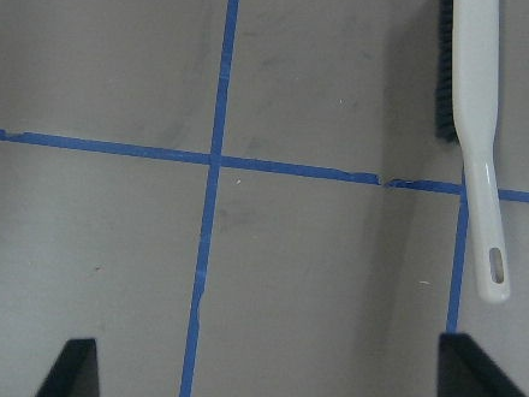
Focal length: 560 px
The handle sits 35.9 cm from the gripper's fingertips.
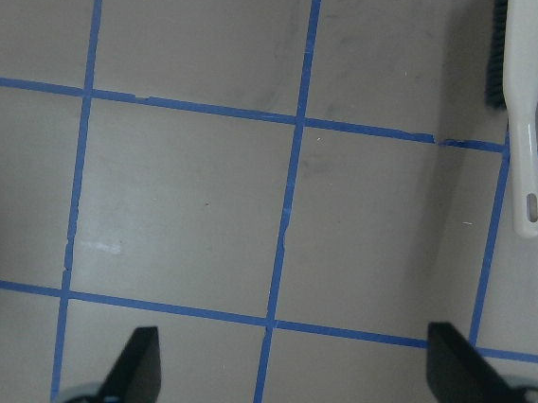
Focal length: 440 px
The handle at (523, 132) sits 39.2 cm from the gripper's fingertips.
